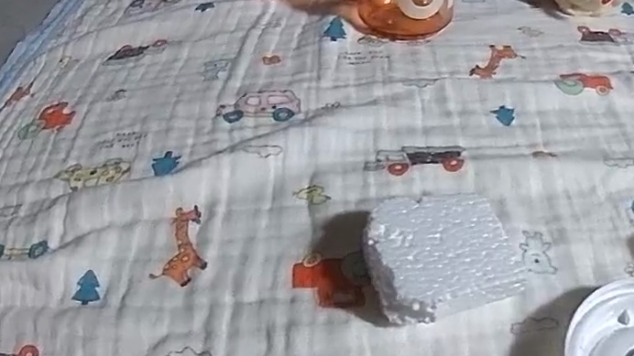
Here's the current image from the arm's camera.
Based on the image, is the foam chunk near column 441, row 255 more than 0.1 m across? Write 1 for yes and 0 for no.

0

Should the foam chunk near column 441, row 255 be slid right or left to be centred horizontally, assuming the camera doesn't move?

Left.

